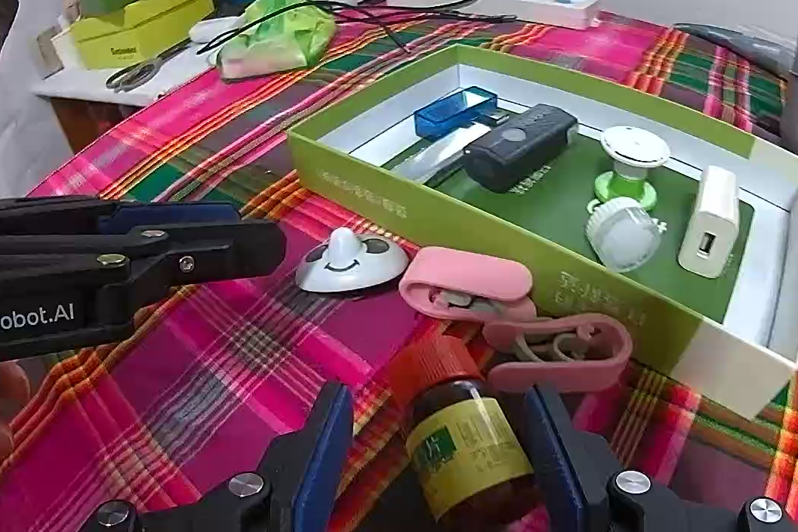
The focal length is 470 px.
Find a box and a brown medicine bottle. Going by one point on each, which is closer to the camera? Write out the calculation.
Box: at (124, 38), depth ≈ 48.4 cm
Brown medicine bottle: at (472, 468), depth ≈ 10.6 cm
Depths: 10.6 < 48.4
Closer to the camera: brown medicine bottle
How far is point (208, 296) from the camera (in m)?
0.20
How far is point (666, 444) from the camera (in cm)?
13.4
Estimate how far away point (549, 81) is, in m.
0.27
